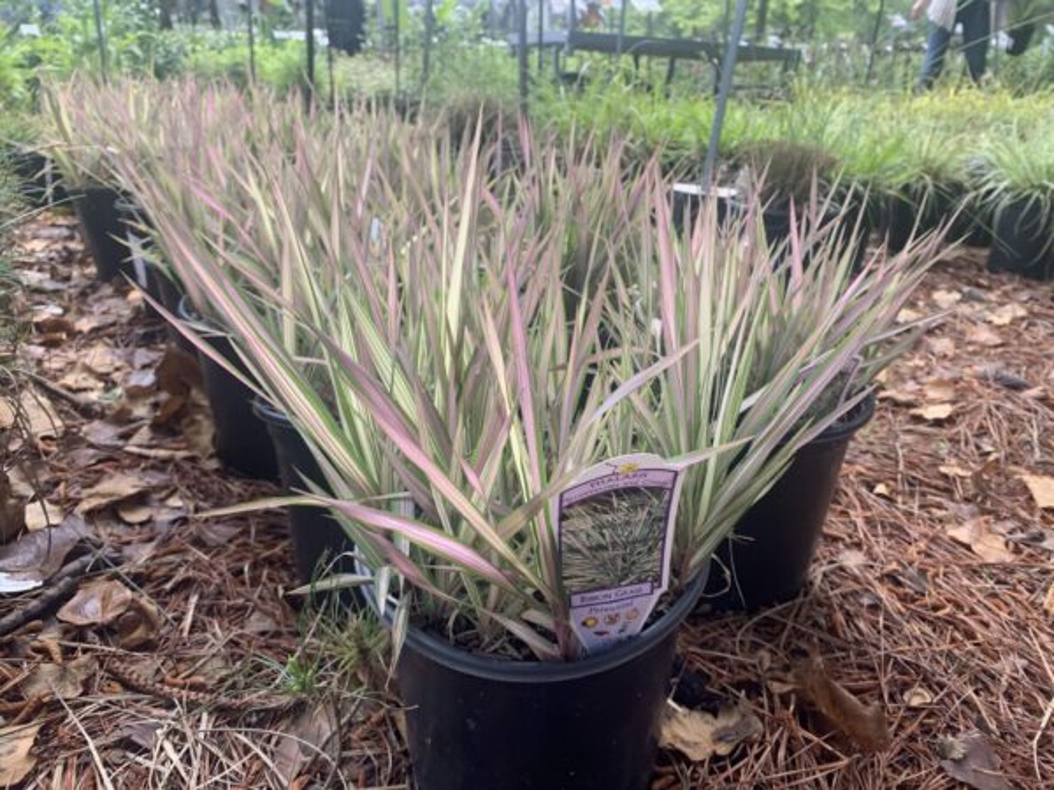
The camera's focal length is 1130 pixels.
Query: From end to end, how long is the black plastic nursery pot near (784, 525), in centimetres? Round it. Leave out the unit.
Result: 18
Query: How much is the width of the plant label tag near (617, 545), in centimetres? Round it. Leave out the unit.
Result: 6
